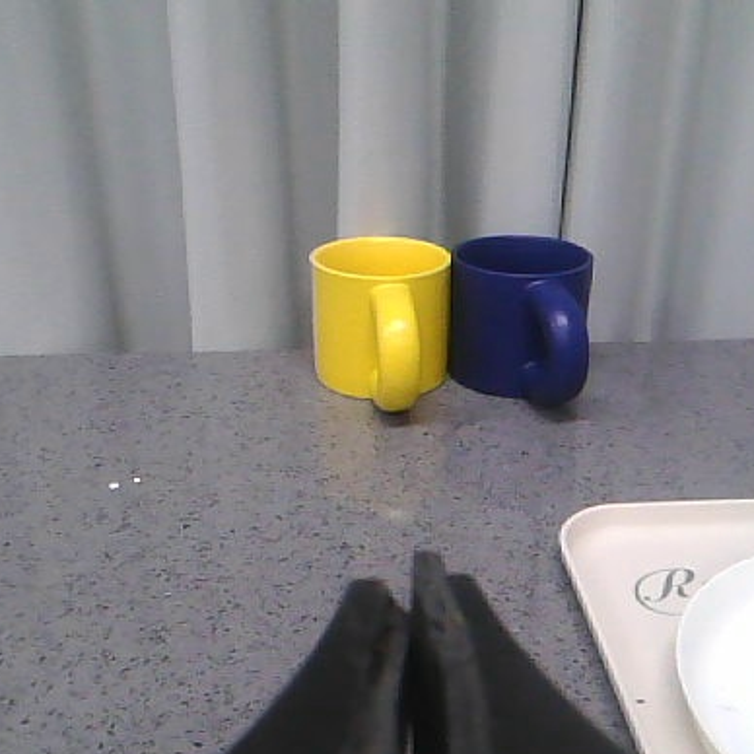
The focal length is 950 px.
Measure the width of the yellow mug at x=379, y=286 from the image. 85 millimeters.
Camera-to-yellow mug at x=379, y=286 range? 564 millimeters.
How far is the blue mug at x=517, y=339 from me, looking through this camera? 583 millimeters.
